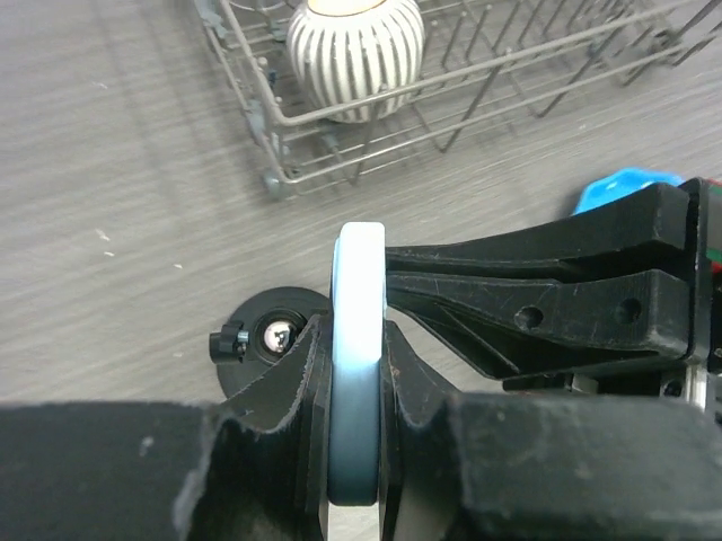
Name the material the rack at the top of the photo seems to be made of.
Metal wire

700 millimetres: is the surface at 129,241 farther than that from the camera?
No

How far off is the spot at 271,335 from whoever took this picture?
~346 millimetres

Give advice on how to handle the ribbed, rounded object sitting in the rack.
Grip it gently around its sides and lift it straight up, clear of the rack

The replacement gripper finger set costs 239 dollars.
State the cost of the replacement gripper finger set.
The replacement gripper finger set costs 239 dollars.

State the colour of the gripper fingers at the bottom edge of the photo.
Black

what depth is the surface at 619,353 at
~128 millimetres

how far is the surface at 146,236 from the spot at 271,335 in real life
~135 millimetres

